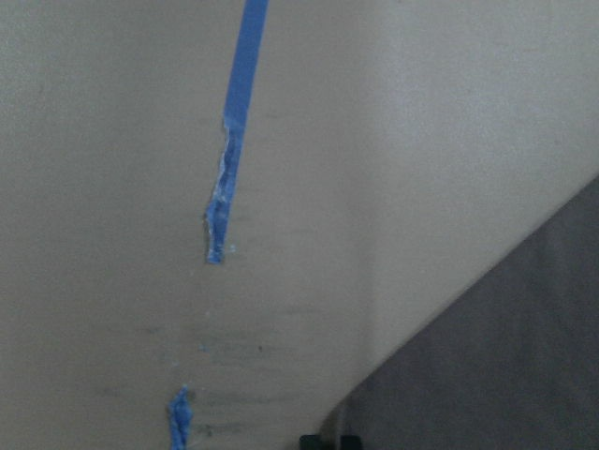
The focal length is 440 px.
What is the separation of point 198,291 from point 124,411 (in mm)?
49

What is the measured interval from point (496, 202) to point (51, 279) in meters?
0.176

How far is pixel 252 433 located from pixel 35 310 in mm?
91

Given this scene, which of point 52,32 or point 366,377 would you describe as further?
point 52,32

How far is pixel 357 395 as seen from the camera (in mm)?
160

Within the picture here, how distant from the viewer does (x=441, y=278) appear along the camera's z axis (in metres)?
0.171

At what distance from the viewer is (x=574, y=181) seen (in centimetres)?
18.2

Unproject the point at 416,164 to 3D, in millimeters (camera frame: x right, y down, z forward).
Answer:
(48, -26, 180)

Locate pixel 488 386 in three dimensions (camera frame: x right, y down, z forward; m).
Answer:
(0.071, 0.060, 0.163)

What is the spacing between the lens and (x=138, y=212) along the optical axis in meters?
0.170

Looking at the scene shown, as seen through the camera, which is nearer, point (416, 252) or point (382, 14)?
point (416, 252)

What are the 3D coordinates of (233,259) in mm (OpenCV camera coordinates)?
(-26, 12, 168)

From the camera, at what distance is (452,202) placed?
0.177 meters

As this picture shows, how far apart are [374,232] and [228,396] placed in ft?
0.270

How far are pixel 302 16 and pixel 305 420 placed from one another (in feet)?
0.544

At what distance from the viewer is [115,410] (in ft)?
0.507

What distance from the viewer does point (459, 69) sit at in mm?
190

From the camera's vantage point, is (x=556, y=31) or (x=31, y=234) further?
(x=556, y=31)

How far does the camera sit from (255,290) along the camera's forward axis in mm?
166

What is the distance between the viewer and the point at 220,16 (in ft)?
0.621

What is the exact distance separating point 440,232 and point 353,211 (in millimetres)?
36
